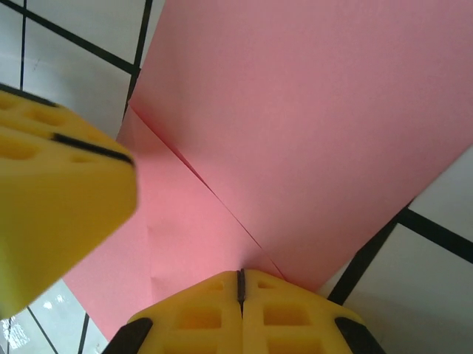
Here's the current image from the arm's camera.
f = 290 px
Determine how far the end effector tips are from the paper near (295, 125). In cm, please.
Answer:
5.3cm
